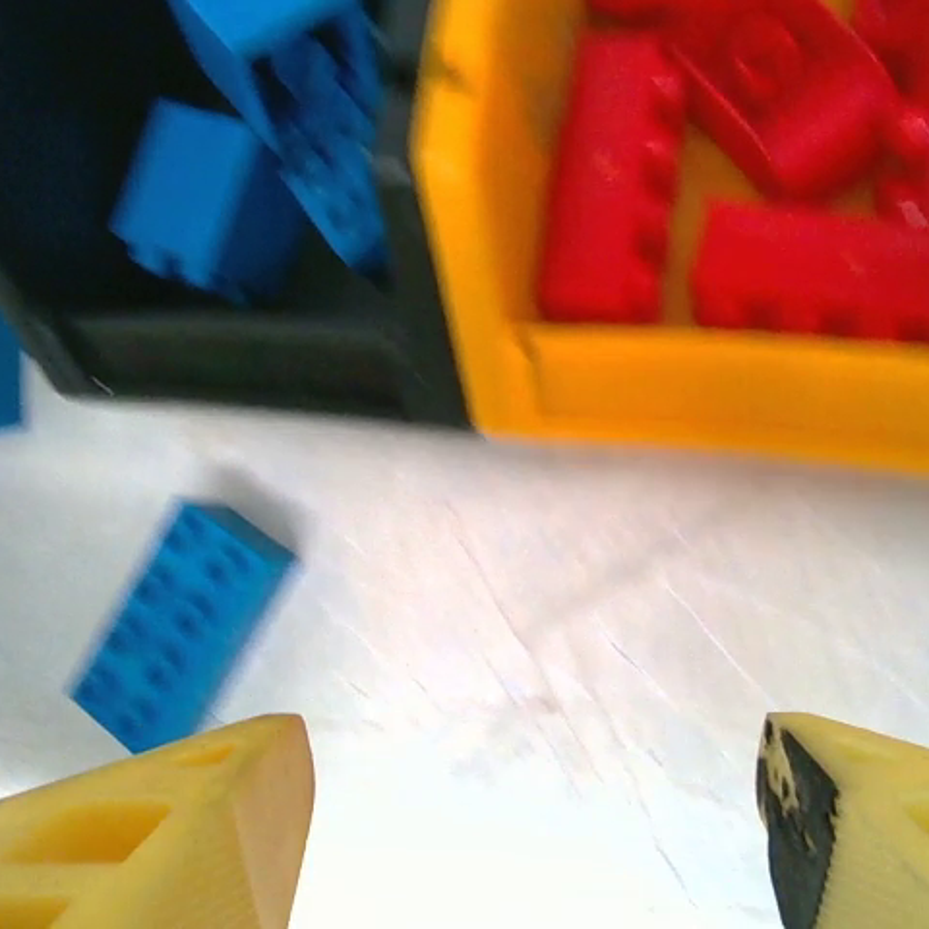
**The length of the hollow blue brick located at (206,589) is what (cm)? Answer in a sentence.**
The length of the hollow blue brick located at (206,589) is about 6.6 centimetres.

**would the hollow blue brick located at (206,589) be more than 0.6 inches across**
Yes.

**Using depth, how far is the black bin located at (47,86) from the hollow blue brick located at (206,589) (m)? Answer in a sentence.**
In the real scene, the black bin located at (47,86) and the hollow blue brick located at (206,589) are separated by 0.130 metres, point to point.

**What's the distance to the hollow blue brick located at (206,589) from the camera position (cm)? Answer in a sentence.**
Looking through the camera, the hollow blue brick located at (206,589) is about 20.0 centimetres away.

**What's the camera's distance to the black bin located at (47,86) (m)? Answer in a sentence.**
From where the picture was taken, the black bin located at (47,86) is about 0.183 metres away.

